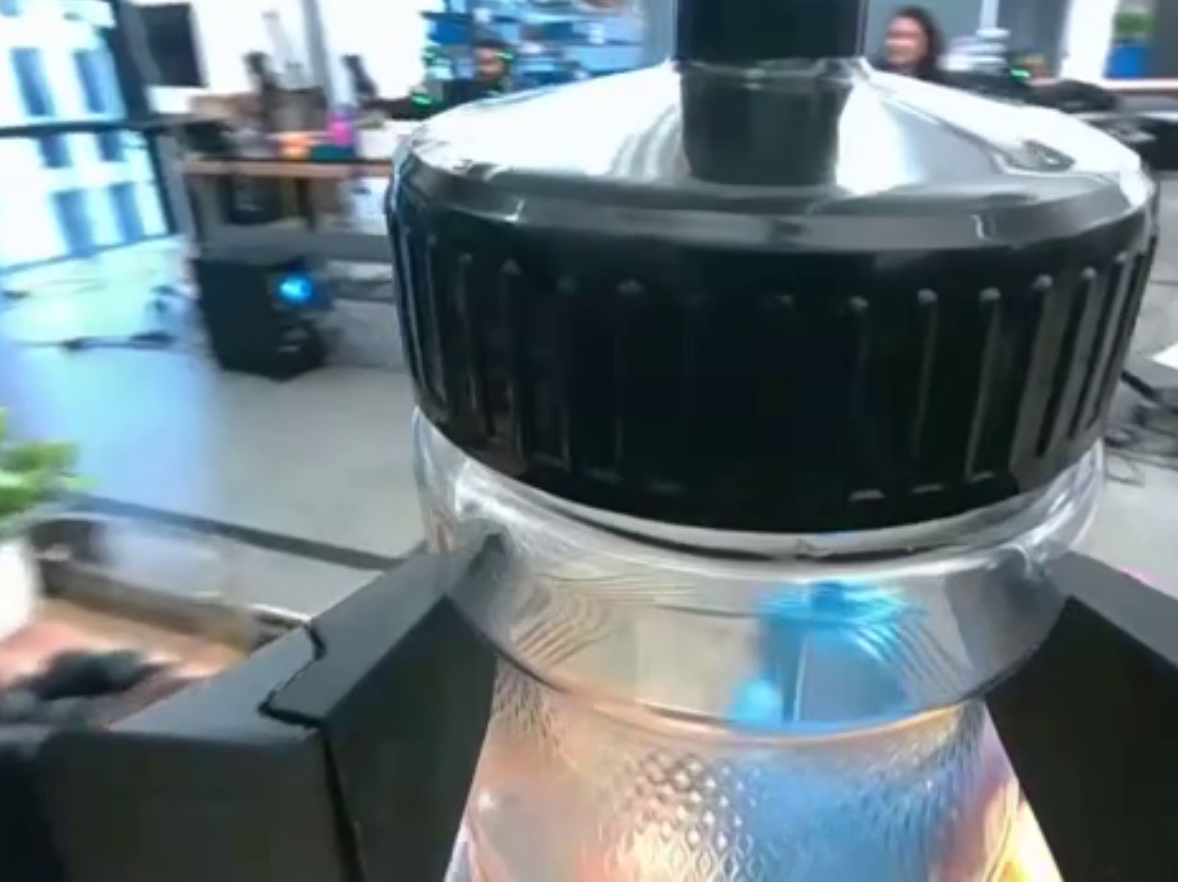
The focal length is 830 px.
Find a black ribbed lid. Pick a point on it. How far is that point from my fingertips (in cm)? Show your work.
Where the fingertips would meet: pixel (751, 561), depth ~ 10.9 cm
Black ribbed lid: pixel (772, 261), depth ~ 5.0 cm
Ahead = object depth - fingertip depth = 5.0 - 10.9 = -5.9 cm
Right of the fingertips ~ -0.4 cm
Down from the fingertips ~ -2.8 cm
Straight-line distance = sqrt(ahead**2 + right**2 + down**2) = sqrt((-5.9)**2 + (-0.4)**2 + (-2.8)**2) = 6.5 cm
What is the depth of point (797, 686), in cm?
6.6
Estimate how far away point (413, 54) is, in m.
3.868
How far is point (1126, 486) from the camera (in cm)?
242.3
